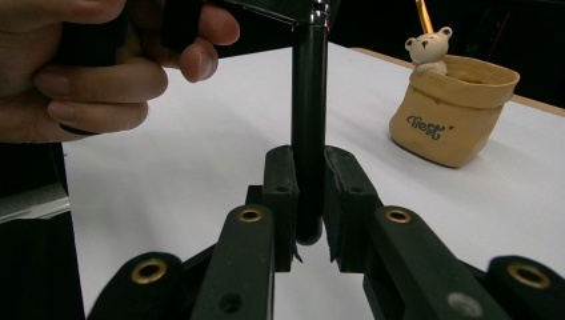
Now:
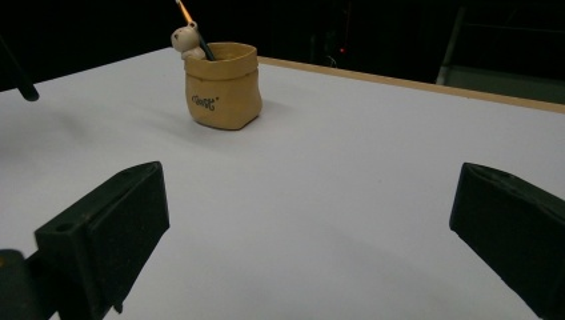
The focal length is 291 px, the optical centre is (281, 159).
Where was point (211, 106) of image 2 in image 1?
[436, 133]
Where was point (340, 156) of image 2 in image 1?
out of view
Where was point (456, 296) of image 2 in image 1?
out of view
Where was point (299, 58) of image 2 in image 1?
hidden
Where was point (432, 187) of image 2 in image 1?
out of view
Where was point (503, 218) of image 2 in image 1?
on the gripper
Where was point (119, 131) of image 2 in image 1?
hidden
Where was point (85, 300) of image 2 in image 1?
on the gripper
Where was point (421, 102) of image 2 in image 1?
out of view
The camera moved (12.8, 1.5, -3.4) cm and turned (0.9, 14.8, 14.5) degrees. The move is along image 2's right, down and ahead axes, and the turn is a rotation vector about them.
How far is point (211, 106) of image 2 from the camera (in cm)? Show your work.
Same point in image 1: (436, 133)
Lens distortion: small
Without the rotation = (436, 133) rotated by (-0.9, -14.8, -14.5) degrees = (341, 114)
Shift in x = 341 - 211 = 130 px
Pixels from centre = 341 - 281 = 60 px
Depth = (focal length * move right - pixels from centre * move ahead) / shift = (291 * 12.8 - 60 * (-3.4)) / 130 = (3724.8 - (-204)) / 130 = 3928.8 / 130 = 30.2 cm
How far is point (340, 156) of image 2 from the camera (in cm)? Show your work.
Same point in image 1: out of view, so can't triangulate
Estimated depth ~ 26.6 cm
